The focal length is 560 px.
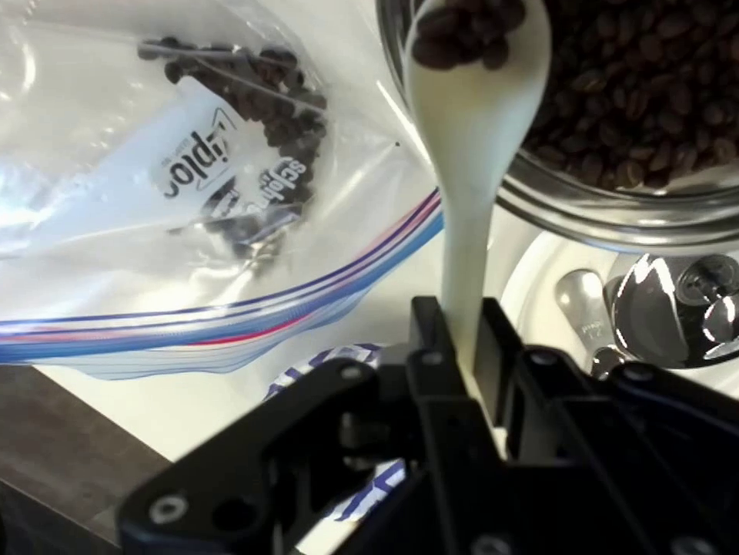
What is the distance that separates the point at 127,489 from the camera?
1.66 metres

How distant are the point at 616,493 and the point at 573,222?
13.9 cm

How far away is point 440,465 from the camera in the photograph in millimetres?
87

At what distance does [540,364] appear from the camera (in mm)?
126

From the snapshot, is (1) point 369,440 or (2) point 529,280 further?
(2) point 529,280

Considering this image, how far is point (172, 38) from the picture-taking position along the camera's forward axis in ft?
0.84

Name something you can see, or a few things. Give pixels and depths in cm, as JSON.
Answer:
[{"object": "blue-and-red seal", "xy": [163, 333], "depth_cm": 23.7}, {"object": "long white spoon", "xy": [471, 177], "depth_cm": 14.9}]

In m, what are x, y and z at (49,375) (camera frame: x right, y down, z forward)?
(-0.194, 0.059, 0.337)

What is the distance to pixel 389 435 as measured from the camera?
0.12m

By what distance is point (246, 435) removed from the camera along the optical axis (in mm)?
99

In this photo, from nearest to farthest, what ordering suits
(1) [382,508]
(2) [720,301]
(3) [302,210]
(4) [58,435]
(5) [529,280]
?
(1) [382,508]
(3) [302,210]
(5) [529,280]
(2) [720,301]
(4) [58,435]

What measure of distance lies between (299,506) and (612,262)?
30.3 cm

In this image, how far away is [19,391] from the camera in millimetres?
1416

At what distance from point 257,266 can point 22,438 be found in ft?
5.05

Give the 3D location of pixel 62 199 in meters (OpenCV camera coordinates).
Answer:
(-0.115, -0.029, 0.208)

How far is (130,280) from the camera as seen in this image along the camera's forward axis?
242 mm

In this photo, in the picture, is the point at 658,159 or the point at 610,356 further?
the point at 610,356

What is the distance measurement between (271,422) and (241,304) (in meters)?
0.14
